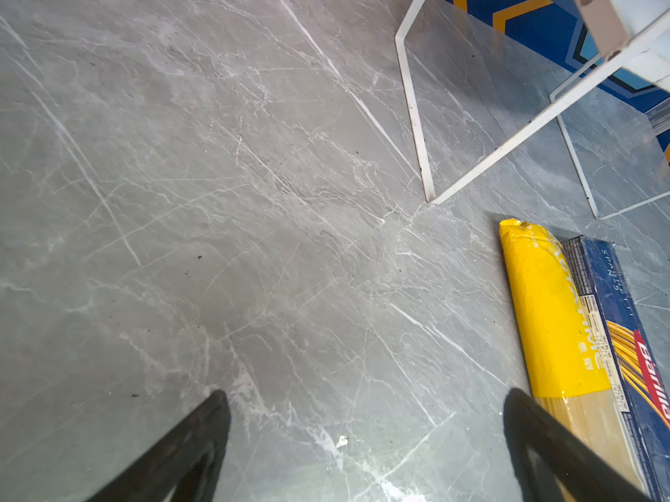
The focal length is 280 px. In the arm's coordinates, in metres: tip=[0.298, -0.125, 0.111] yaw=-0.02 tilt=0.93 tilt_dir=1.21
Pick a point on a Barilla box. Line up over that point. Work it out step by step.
Barilla box: at (660, 450)
Going straight down, the gripper lands at: (300, 391)
Gap right in the picture ≈ 0.294 m
Gap up in the picture ≈ -0.047 m
Picture right, in the arm's axes = (cos(yaw), sin(yaw)) = (cos(-0.02), sin(-0.02)) = (1.000, -0.020)
Picture up, in the arm's axes = (-sin(yaw), cos(yaw)) = (0.020, 1.000)
Move = gap right × picture right + gap up × picture up = 0.294 × (1.000, -0.020) + (-0.047) × (0.020, 1.000) = (0.293, -0.053) m
Goal = tip + move = (0.298, -0.125) + (0.293, -0.053) = (0.591, -0.178) m
Distance to move = √(0.293² + (-0.053)²) = 0.298 m
Already lined up (within 0.02 m)? 0.298 ≥ 0.02, so no
